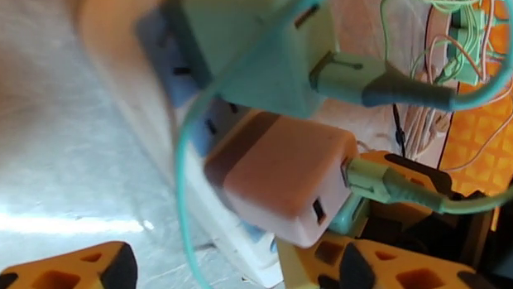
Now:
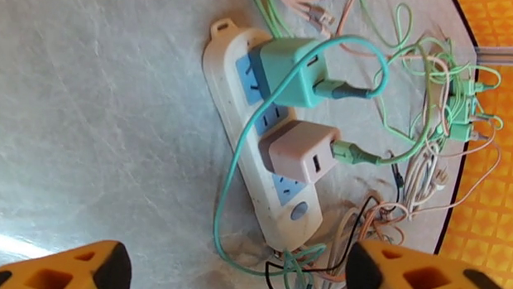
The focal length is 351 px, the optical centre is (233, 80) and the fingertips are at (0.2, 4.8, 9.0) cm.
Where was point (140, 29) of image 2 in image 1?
out of view
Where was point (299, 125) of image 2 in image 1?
[275, 128]
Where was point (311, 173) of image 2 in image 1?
[310, 229]
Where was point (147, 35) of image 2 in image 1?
out of view
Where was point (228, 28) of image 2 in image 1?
out of view
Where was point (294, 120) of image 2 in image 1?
[263, 114]
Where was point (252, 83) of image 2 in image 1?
[176, 62]
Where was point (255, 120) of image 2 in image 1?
[191, 132]
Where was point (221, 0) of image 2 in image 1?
out of view
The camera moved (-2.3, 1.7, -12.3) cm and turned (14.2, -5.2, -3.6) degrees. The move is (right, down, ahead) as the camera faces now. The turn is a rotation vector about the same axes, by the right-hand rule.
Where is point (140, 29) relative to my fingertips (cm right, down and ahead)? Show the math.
In image 1: out of view, so can't triangulate
Depth by eye: about 22.0 cm
Right of the camera: about -6.0 cm
Down from the camera: about -3.3 cm
Offset = (right, down, depth) - fingertips = (-6.0, -3.3, 22.0) - (0.2, 4.8, 9.0) = (-6.2, -8.1, 13.0) cm
Would the fingertips close on that exact spot? no
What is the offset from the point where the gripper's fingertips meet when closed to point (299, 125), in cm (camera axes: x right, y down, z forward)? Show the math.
In image 1: (275, 128)
Lens distortion: small
With the camera's turn undone = (275, 128) rotated by (-14.2, 5.2, 3.6) degrees = (306, 227)
Parallax in y = 227 - 125 = 102 px
Pixels from centre = 227 - 80 = 147 px
Depth = (focal length * move down - pixels from centre * move ahead) / parallax = (351 * 1.7 - 147 * (-12.3)) / 102 = (596.7 - (-1808.1)) / 102 = 2404.8 / 102 = 23.6 cm
Right of the camera = (x - centre x) * depth / focal length = (299 - 233) * 23.6 / 351 = 4.4 cm
Down from the camera = (y - centre y) * depth / focal length = (125 - 80) * 23.6 / 351 = 3.0 cm
Offset = (right, down, depth) - fingertips = (4.4, 3.0, 23.6) - (0.2, 4.8, 9.0) = (4.2, -1.8, 14.6) cm
Would the fingertips close on that exact spot? no
